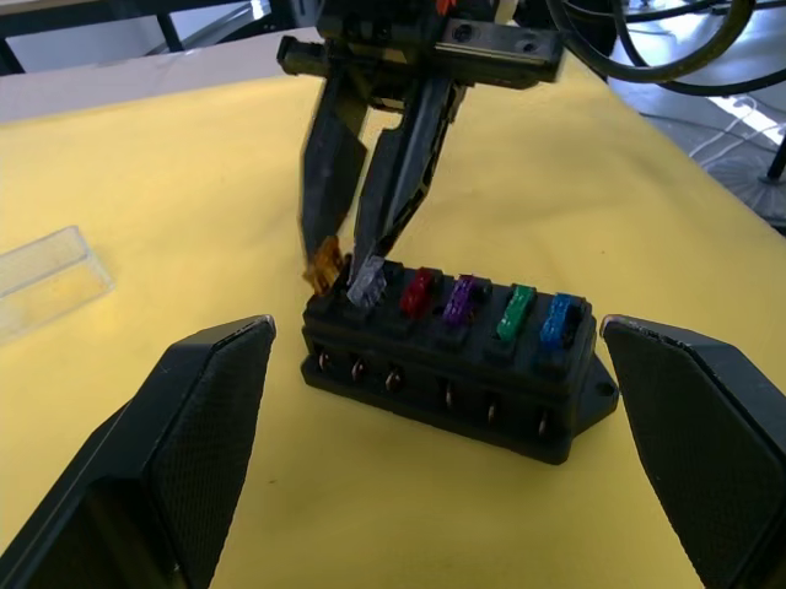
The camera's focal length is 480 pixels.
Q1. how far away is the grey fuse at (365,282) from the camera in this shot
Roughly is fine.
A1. 16 centimeters

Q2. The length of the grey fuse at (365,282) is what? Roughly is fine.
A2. 2 centimeters

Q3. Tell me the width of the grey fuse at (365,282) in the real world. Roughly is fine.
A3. 1 centimeter

